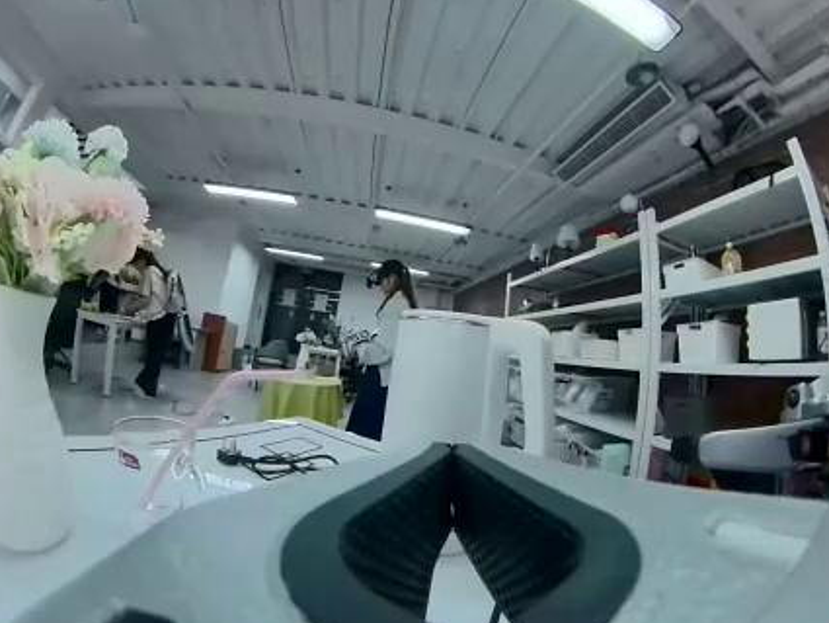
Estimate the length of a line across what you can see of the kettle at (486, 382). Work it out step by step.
True span: about 17.0 cm
Edges: (390, 377), (553, 387)
Span in the image = sqrt((553 - 390)^2 + (387 - 377)^2) = 163 px
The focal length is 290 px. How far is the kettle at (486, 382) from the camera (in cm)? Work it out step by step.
Distance from the camera = focal length * true span / span in the image = 290 * 17.0 / 163 = 30.2 cm
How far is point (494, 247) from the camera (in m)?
5.02
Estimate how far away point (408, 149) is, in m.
2.87
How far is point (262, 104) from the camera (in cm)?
203.2
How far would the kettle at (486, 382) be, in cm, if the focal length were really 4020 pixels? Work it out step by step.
Distance from the camera = focal length * true span / span in the image = 4020 * 17.0 / 163 = 419.3 cm
